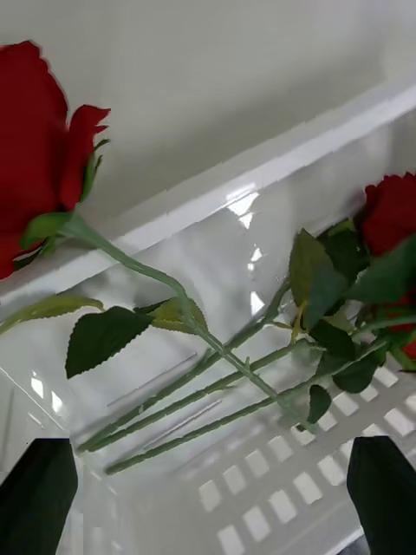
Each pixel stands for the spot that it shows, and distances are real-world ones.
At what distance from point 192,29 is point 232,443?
1.041 ft

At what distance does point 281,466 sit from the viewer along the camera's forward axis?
0.300 metres

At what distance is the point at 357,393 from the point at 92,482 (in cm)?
23.7

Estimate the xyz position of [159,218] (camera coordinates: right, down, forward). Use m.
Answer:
(-0.022, -0.029, 0.168)

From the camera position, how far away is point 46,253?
0.539 ft

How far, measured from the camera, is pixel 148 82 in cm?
17.4

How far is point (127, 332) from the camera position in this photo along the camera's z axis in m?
0.161

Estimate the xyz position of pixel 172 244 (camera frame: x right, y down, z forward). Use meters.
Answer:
(-0.019, -0.021, 0.209)

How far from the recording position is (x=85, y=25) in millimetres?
155

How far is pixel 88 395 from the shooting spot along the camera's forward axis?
23.1cm

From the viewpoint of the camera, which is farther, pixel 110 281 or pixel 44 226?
pixel 110 281

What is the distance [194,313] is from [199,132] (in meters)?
0.110

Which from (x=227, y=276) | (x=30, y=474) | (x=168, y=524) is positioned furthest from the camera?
(x=168, y=524)

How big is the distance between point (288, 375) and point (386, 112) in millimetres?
215

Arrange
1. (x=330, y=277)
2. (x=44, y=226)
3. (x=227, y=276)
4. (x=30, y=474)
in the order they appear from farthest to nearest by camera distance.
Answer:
(x=227, y=276) > (x=330, y=277) > (x=44, y=226) > (x=30, y=474)

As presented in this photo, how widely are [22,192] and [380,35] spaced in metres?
0.234

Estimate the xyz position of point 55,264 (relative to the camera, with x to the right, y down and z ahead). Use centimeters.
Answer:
(-7.0, -0.7, 16.1)

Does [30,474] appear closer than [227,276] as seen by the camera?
Yes

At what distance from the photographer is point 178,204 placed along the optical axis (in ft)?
0.561

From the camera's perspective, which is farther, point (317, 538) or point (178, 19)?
point (317, 538)

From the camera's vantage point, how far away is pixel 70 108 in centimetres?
16.6

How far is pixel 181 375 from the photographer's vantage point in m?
0.256

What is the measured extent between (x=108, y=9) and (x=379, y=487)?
210mm
